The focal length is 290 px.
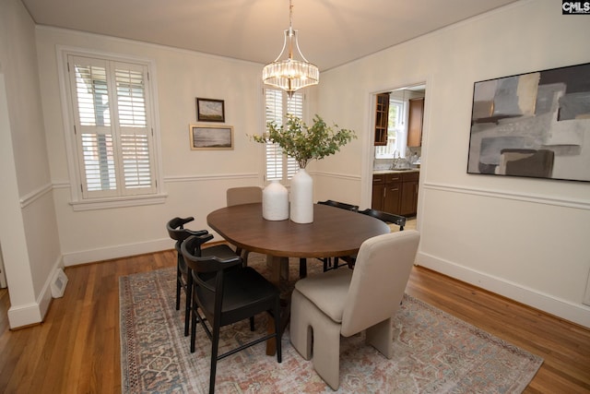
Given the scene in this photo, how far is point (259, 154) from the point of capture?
4.39 meters

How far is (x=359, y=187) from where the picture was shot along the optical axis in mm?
4105

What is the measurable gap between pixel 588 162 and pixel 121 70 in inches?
177

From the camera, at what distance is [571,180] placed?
7.22 ft

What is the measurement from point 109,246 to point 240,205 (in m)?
1.87

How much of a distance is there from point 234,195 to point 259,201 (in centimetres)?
30

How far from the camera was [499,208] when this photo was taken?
2.65 m

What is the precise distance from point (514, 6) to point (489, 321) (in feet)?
8.54

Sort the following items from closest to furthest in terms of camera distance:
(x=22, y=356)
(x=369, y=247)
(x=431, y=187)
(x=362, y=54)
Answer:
(x=369, y=247) → (x=22, y=356) → (x=431, y=187) → (x=362, y=54)

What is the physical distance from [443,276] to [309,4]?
2.99m

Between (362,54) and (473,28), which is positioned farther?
(362,54)

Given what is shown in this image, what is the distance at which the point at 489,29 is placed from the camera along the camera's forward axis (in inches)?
102

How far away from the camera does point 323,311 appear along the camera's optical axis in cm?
162

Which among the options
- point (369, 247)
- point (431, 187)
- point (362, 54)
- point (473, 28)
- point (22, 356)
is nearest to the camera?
point (369, 247)

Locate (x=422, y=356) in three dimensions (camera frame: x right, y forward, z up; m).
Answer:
(0.84, 1.90, -1.05)

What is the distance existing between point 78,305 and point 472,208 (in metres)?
3.75

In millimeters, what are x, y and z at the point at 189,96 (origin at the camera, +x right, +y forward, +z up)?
(-1380, 3771, 1313)

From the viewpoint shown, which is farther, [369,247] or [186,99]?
[186,99]

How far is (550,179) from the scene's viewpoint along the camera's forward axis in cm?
231

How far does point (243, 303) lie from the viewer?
1621mm

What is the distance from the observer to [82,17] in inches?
108

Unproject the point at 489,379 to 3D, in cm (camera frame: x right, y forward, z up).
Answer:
(116, 172, -109)

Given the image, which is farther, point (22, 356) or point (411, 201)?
point (411, 201)
